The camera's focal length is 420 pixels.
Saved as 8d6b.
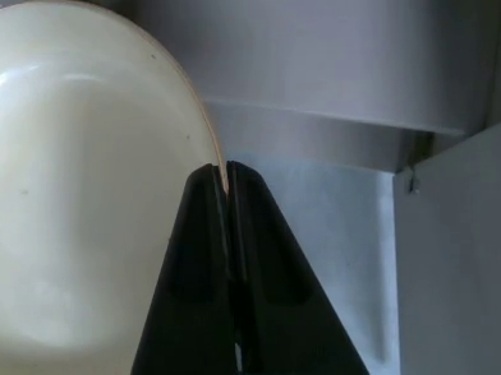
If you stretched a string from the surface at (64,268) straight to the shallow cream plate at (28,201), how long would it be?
The direct distance between the surface at (64,268) and the shallow cream plate at (28,201) works out to 1.4 in.
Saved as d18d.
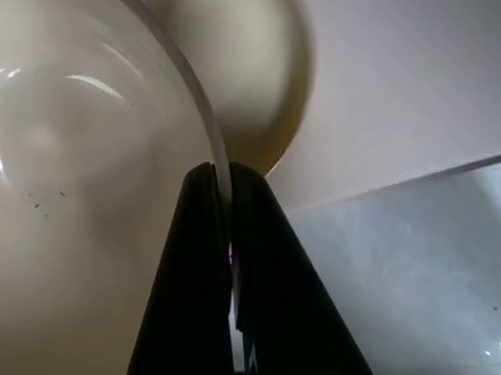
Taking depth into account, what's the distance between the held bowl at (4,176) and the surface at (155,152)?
As the crow flies, the held bowl at (4,176) to the surface at (155,152) is 2.8 in.
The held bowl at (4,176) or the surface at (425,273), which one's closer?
In the comparison between the surface at (425,273) and the held bowl at (4,176), the closer to the camera is the held bowl at (4,176).
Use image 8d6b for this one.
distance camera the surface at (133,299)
The camera depth at the surface at (133,299) is 6.9 in.
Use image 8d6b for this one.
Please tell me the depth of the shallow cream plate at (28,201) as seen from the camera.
The camera's distance to the shallow cream plate at (28,201) comes out to 7.2 in.
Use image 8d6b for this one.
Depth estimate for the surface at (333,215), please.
Along the camera's viewing axis, the surface at (333,215) is 34.7 in out.
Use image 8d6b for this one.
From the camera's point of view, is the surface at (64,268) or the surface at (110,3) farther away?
Given the surface at (110,3) and the surface at (64,268), the farther one from the lens is the surface at (110,3).
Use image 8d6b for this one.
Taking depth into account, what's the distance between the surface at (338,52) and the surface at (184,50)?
The surface at (338,52) and the surface at (184,50) are 6.9 in apart.
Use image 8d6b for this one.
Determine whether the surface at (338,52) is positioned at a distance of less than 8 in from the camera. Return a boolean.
false
